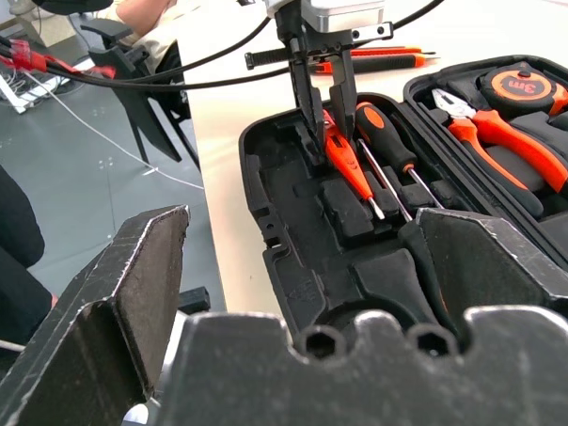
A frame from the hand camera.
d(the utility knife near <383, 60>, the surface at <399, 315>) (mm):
304
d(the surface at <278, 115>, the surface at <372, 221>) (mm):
133
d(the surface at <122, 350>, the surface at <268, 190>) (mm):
233
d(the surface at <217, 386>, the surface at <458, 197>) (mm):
240
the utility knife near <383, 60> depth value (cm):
40
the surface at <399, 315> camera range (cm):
20
